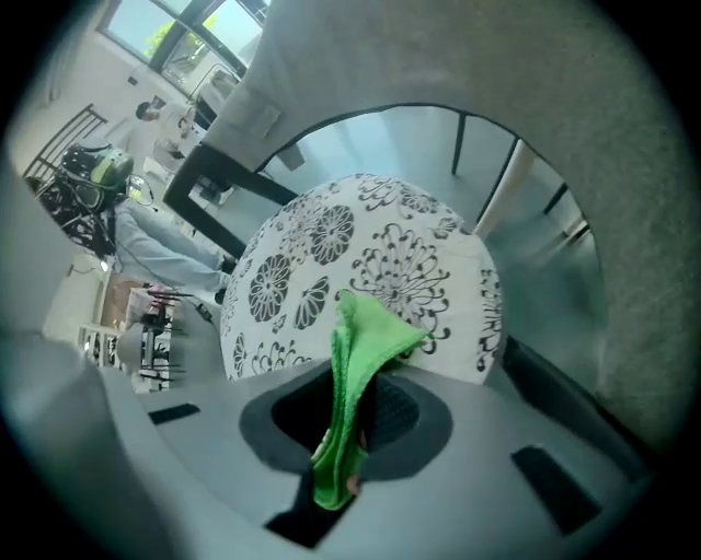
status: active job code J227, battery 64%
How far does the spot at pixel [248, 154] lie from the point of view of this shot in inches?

8.2

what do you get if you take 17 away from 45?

28

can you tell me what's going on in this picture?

a gripper is holding a green cloth over a chair with a flower-patterned seat, with people and furniture in the room behind.

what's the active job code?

J227

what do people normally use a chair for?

it's for sitting on.

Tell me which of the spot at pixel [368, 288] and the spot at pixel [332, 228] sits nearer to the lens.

spot at pixel [368, 288]

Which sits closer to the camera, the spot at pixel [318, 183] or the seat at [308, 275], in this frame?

seat at [308, 275]

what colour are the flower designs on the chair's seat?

black and grey

